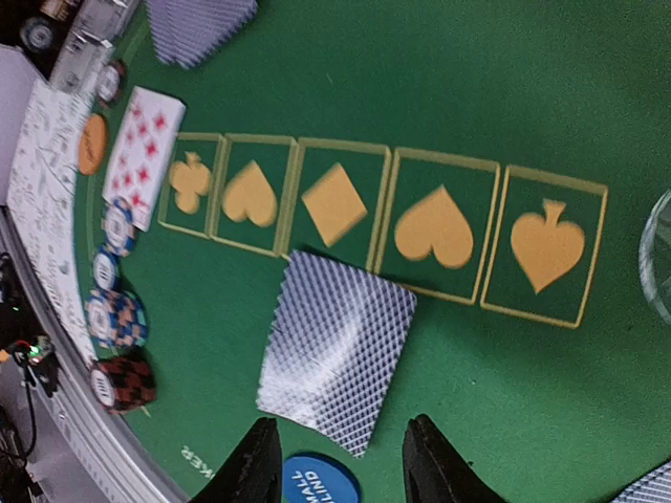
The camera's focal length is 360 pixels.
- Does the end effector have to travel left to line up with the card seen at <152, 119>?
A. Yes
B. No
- A
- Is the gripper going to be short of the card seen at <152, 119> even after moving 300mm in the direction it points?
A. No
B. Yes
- A
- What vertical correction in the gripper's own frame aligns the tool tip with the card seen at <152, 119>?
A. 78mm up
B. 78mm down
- A
